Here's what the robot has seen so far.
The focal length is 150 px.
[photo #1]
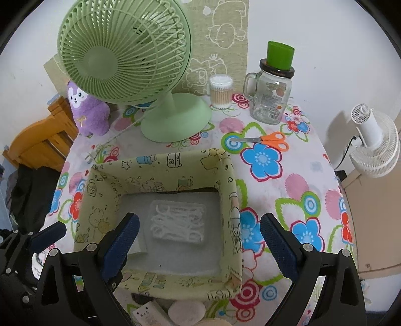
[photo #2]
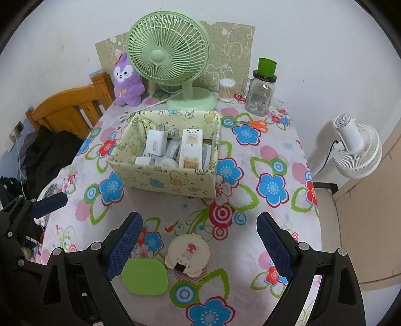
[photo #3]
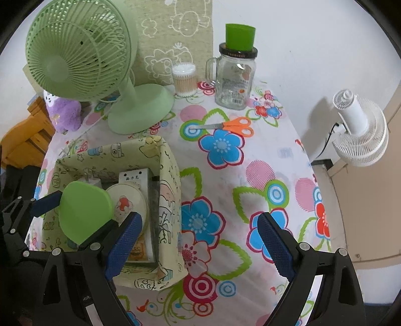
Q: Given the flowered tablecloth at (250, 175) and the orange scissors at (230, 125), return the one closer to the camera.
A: The flowered tablecloth.
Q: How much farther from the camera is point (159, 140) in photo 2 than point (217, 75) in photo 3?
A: 67 mm.
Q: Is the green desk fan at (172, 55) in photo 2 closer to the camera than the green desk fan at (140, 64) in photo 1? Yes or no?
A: No.
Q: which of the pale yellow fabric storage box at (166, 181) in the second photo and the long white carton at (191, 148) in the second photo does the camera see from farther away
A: The long white carton.
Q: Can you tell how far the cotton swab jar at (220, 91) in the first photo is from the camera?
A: 320 mm.
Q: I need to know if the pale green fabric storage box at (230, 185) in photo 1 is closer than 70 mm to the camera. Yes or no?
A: No.
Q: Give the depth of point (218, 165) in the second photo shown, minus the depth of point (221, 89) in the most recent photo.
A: 72 mm.
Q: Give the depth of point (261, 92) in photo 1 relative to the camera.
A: 266 mm.
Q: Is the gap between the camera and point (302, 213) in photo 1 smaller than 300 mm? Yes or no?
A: Yes.
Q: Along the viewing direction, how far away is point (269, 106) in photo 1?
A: 279 mm.
